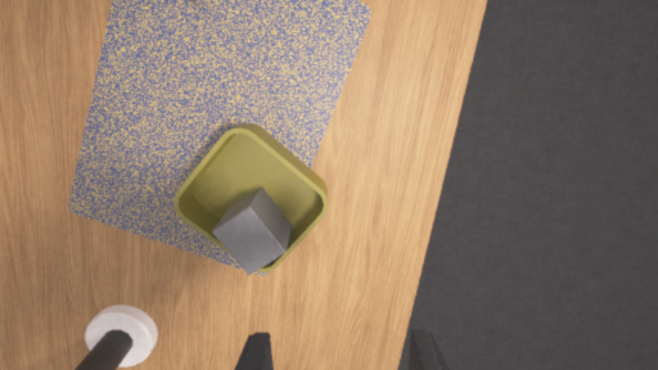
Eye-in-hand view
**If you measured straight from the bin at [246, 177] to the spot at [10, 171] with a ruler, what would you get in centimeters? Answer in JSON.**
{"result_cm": 29}

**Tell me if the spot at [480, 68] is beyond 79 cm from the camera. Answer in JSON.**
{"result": true}

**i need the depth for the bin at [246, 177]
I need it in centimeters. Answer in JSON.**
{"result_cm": 45}

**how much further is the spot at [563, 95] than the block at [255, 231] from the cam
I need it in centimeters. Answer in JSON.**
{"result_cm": 85}

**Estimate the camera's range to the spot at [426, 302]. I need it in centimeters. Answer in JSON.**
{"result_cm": 146}

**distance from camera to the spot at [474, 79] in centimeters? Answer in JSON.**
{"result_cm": 122}

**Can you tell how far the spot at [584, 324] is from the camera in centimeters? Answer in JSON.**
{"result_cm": 150}

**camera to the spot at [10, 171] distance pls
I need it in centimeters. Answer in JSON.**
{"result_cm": 45}

